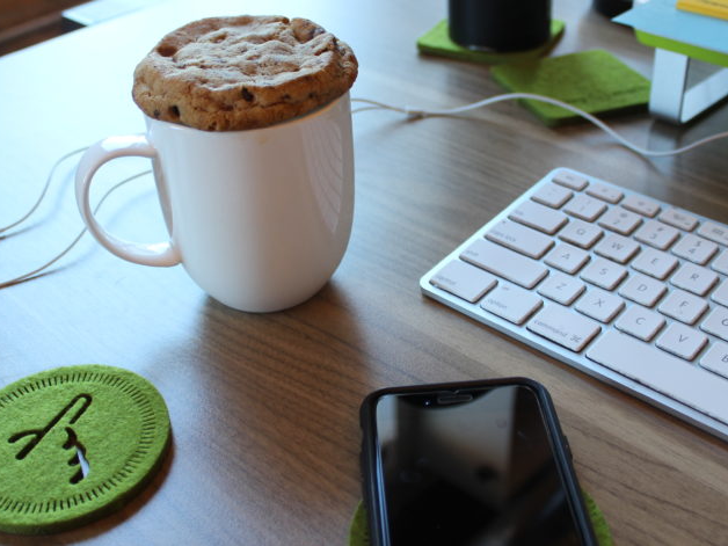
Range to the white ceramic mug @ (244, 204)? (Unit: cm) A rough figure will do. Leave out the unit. 41
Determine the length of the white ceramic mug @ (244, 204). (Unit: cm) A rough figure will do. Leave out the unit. 10
